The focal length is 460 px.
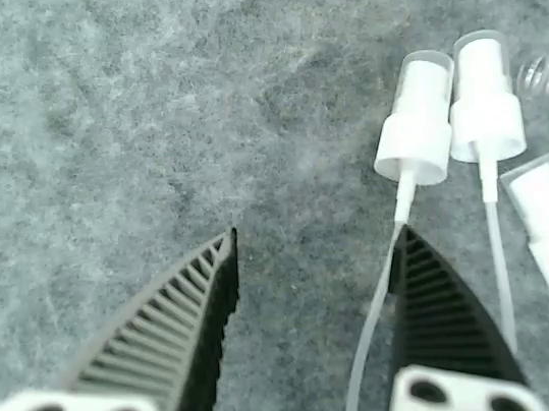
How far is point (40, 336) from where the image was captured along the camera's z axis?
0.135 m

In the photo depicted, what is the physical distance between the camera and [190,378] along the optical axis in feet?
0.273

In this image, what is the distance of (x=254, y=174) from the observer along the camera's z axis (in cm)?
14.2

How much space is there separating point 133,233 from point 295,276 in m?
0.050

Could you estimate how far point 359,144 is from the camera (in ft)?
0.472

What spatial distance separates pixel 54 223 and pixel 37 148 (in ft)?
0.080

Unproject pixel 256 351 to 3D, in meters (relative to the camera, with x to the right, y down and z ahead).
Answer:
(-0.005, 0.042, 0.134)

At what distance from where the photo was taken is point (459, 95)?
0.456 ft

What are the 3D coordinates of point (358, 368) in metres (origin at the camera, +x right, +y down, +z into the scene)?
(0.024, 0.047, 0.133)

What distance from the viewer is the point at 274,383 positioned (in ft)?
0.436

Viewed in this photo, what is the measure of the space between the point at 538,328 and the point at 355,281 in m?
0.055

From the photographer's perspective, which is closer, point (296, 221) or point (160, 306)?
point (160, 306)

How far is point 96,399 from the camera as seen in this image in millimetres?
73

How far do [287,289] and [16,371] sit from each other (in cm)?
8.0

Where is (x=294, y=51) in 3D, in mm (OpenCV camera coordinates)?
(7, -50, 149)

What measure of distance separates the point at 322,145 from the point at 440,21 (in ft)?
0.195

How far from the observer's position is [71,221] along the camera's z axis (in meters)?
0.140

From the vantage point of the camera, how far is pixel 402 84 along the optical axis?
0.454ft

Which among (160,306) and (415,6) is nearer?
(160,306)

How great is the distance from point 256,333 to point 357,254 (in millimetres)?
38
